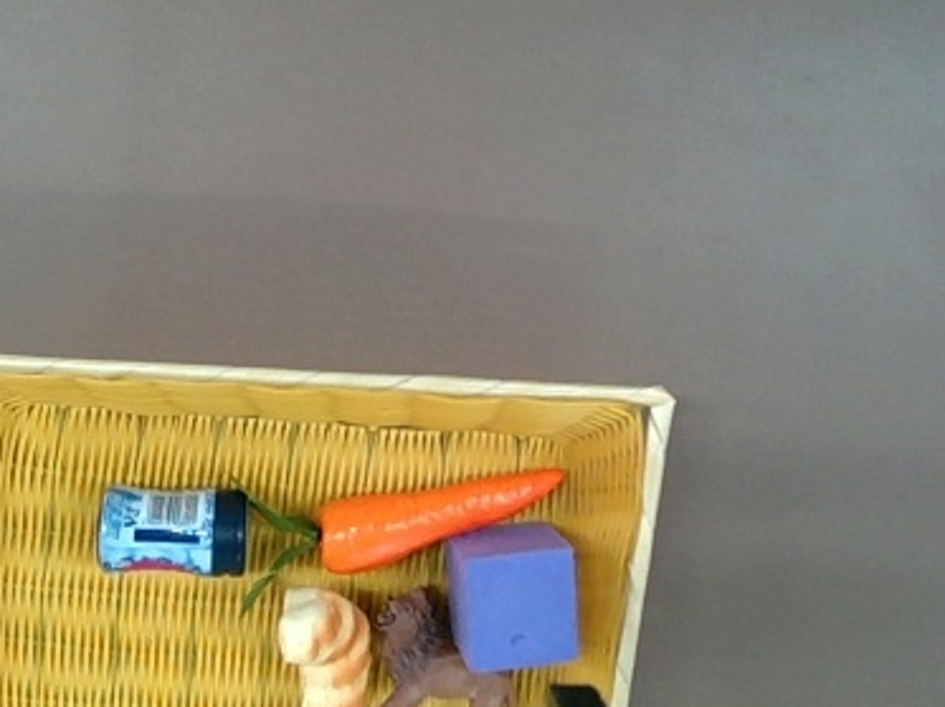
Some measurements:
Give me the depth of the cube located at 515,622. In meters, please.
0.516
With the gripper opened to 0.026 meters, will the cube located at 515,622 fit between the fingers?
nope
